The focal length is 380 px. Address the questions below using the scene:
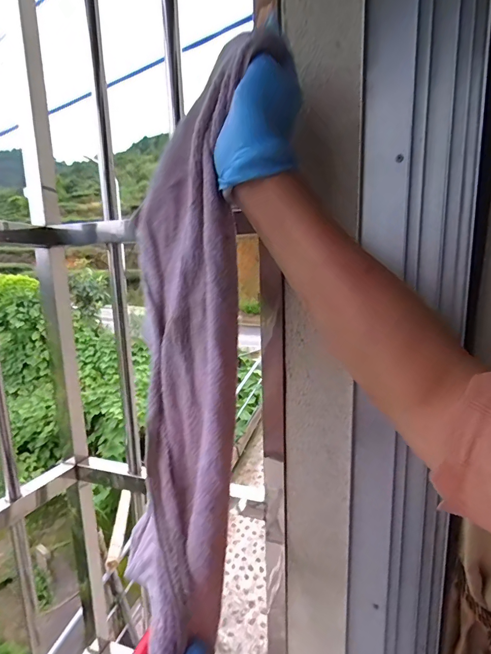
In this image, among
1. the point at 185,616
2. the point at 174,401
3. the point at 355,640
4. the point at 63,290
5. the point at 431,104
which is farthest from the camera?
the point at 63,290

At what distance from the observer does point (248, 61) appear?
318 mm

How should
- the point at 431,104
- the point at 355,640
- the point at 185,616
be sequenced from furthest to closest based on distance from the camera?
the point at 355,640 > the point at 431,104 > the point at 185,616

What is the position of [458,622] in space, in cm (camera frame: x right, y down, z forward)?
(26.9, 37.4, 44.8)

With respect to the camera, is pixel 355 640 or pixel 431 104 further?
pixel 355 640

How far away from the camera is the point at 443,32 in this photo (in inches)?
14.81

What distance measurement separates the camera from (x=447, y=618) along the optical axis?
0.45 m

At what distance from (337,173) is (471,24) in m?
0.17

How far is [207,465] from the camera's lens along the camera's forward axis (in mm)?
259

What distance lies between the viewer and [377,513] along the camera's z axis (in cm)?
45.9

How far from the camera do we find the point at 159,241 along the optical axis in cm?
37.3

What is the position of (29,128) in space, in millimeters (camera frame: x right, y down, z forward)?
(-314, -288, 579)

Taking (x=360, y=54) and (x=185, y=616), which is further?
(x=360, y=54)

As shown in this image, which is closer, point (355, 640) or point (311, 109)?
point (311, 109)

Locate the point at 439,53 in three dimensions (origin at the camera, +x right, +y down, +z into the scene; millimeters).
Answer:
(189, -264, 380)

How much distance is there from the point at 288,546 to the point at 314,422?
195mm

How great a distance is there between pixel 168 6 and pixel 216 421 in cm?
52.4

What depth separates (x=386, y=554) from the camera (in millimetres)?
460

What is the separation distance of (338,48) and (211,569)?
49.5 cm

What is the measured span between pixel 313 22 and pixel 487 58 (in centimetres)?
17.9

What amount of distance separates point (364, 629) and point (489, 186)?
54.8 centimetres

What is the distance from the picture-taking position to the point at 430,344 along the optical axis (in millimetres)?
290

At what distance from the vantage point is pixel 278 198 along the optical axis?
305mm
